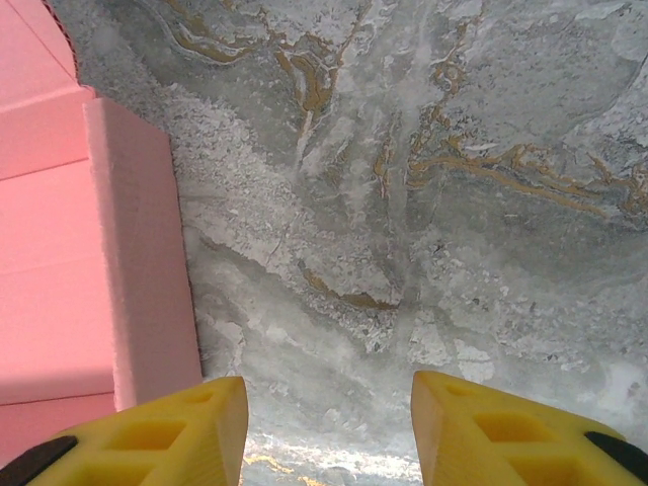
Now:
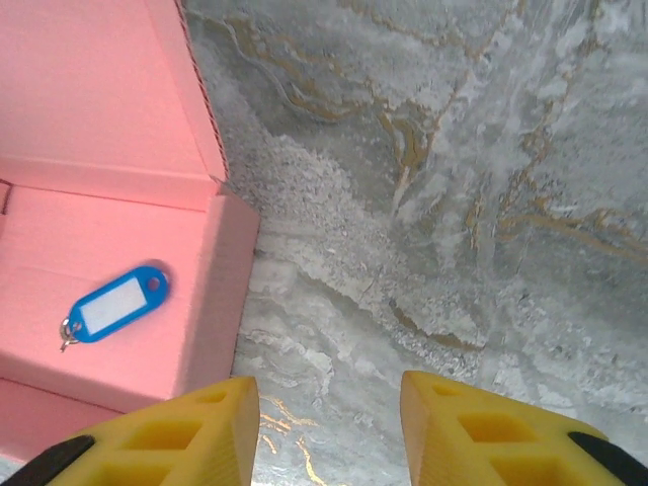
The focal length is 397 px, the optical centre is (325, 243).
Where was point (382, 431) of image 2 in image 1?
[298, 399]
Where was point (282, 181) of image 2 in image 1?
[177, 137]
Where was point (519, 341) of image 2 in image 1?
[435, 296]
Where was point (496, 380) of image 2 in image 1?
[412, 338]
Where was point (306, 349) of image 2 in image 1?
[215, 320]
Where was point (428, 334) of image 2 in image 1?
[340, 295]
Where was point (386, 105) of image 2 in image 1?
[283, 41]
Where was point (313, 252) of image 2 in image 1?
[215, 214]
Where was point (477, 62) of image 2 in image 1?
out of view
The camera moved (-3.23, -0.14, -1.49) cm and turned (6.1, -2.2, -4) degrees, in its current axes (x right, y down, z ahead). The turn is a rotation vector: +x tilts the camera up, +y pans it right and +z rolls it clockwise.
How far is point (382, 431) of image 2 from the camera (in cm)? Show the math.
Same point in image 1: (298, 399)
Lens distortion: small
With the camera's turn undone = (298, 399) rotated by (-6.1, 2.2, 4) degrees = (299, 448)
Disparity in x = 299 - 382 = -83 px
Pixels from centre = 299 - 325 = -26 px
Depth = (focal length × move right - pixels from centre × move ahead) / disparity = (397 × (-3.23) - (-26) × (-1.49)) / (-83) = (-1282.31 - 38.74) / (-83) = -1321.05 / (-83) = 15.9 cm
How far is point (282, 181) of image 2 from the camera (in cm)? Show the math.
Same point in image 1: (177, 137)
Lens distortion: small
With the camera's turn undone = (177, 137) rotated by (-6.1, 2.2, 4) degrees = (203, 173)
Disparity in x = 203 - 282 = -79 px
Pixels from centre = 203 - 325 = -122 px
Depth = (focal length × move right - pixels from centre × move ahead) / disparity = (397 × (-3.23) - (-122) × (-1.49)) / (-79) = (-1282.31 - 181.78) / (-79) = -1464.09 / (-79) = 18.5 cm
